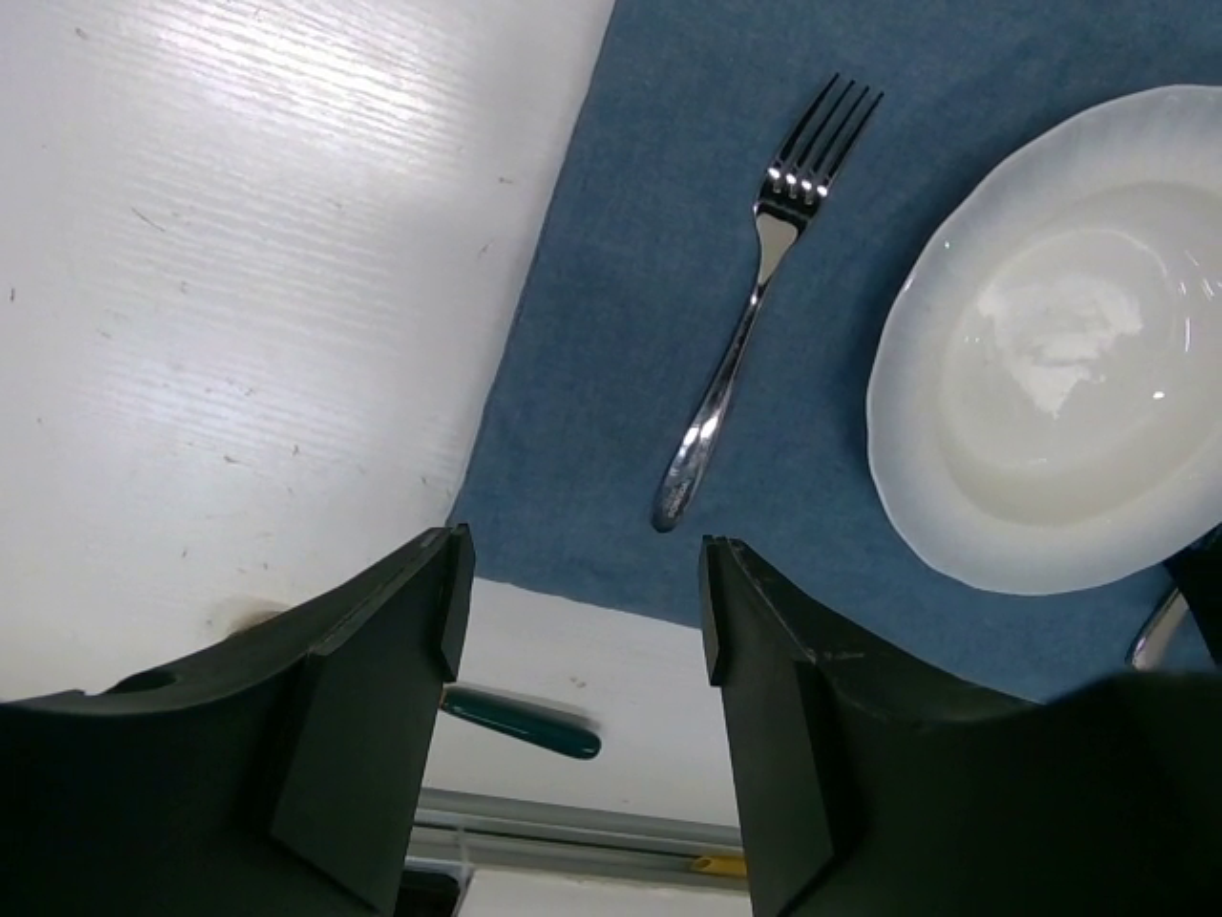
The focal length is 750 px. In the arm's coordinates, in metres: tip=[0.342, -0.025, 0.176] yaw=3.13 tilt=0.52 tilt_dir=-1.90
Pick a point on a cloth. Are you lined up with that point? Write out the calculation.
Cloth: pixel (642, 272)
Spot straight below the gripper: (528, 355)
Error right in the picture ≈ 0.045 m
Error up in the picture ≈ 0.032 m
Picture right, in the arm's axes = (cos(yaw), sin(yaw)) = (cos(3.13), sin(3.13)) = (-1.000, 0.012)
Picture up, in the arm's axes = (-sin(yaw), cos(yaw)) = (-0.012, -1.000)
Move = error right × picture right + error up × picture up = 0.045 × (-1.000, 0.012) + 0.032 × (-0.012, -1.000) = (-0.045, -0.031) m
Target = tip + move = (0.342, -0.025) + (-0.045, -0.031) = (0.297, -0.056) m
Length of the move = √((-0.045)² + (-0.031)²) = 0.055 m
Lined up (within 0.02 m)? 0.055 ≥ 0.02, so no
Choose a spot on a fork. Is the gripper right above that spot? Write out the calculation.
Fork: pixel (799, 176)
Spot straight below the gripper: (528, 355)
Error right in the picture ≈ 0.103 m
Error up in the picture ≈ 0.066 m
Picture right, in the arm's axes = (cos(yaw), sin(yaw)) = (cos(3.13), sin(3.13)) = (-1.000, 0.012)
Picture up, in the arm's axes = (-sin(yaw), cos(yaw)) = (-0.012, -1.000)
Move = error right × picture right + error up × picture up = 0.103 × (-1.000, 0.012) + 0.066 × (-0.012, -1.000) = (-0.104, -0.065) m
Target = tip + move = (0.342, -0.025) + (-0.104, -0.065) = (0.238, -0.090) m
Length of the move = √((-0.104)² + (-0.065)²) = 0.123 m
Lined up (within 0.02 m)? 0.123 ≥ 0.02, so no
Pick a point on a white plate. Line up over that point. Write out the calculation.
White plate: pixel (1045, 415)
Spot straight below the gripper: (528, 355)
Error right in the picture ≈ 0.229 m
Error up in the picture ≈ -0.034 m
Picture right, in the arm's axes = (cos(yaw), sin(yaw)) = (cos(3.13), sin(3.13)) = (-1.000, 0.012)
Picture up, in the arm's axes = (-sin(yaw), cos(yaw)) = (-0.012, -1.000)
Move = error right × picture right + error up × picture up = 0.229 × (-1.000, 0.012) + (-0.034) × (-0.012, -1.000) = (-0.229, 0.037) m
Target = tip + move = (0.342, -0.025) + (-0.229, 0.037) = (0.113, 0.012) m
Length of the move = √((-0.229)² + 0.037²) = 0.232 m
Lined up before the move (within 0.02 m)? 0.232 ≥ 0.02, so no
